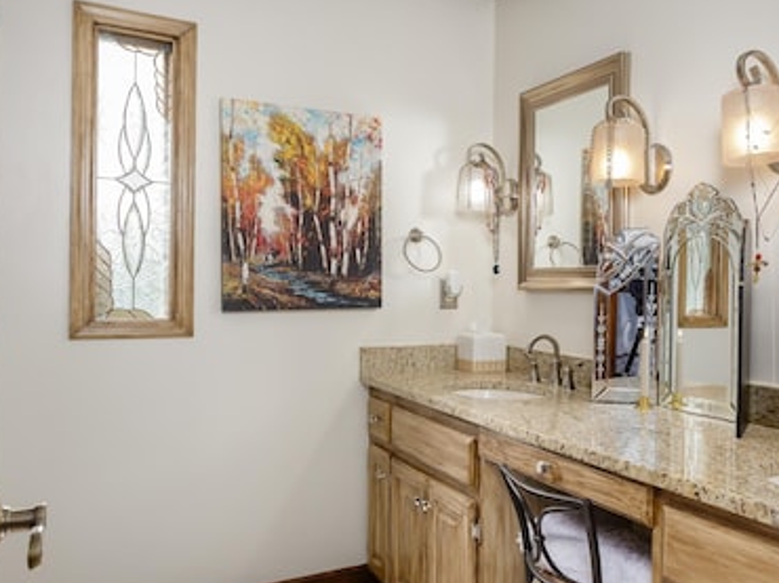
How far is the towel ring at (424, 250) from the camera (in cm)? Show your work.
Opposite edges: (404, 239), (441, 266)
Real size ≈ 20.0 cm
Apparent size = √((441 - 404)² + (266 - 239)²) = 46 px
Focal length ≈ 730 px
Depth = focal length × real size / apparent size = 730 × 20.0 / 46 = 317.4 cm
